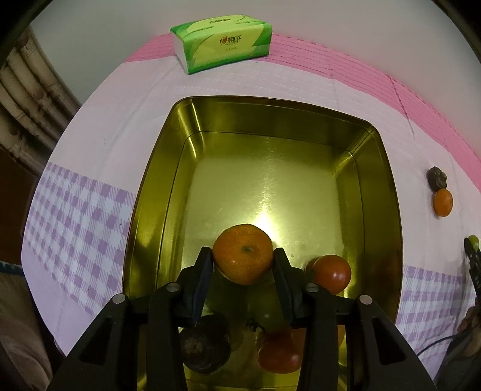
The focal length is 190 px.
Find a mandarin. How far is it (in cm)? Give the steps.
Location: (243, 258)
Edge pixels: (222, 231), (264, 275)
Span in pixels = √((264 - 222)² + (275 - 231)²) = 61 px
Actual span ≈ 3.7 cm
Depth = focal length · actual span / span in pixels = 190 · 3.7 / 61 = 11.5 cm
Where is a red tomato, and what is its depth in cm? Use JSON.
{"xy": [331, 273], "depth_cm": 10.8}
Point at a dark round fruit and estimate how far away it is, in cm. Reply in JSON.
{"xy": [204, 346], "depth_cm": 9.3}
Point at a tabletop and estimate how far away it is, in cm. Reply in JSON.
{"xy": [90, 210], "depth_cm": 14.8}
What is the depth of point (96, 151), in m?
0.170
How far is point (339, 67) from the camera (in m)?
0.223
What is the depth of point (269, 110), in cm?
13.5
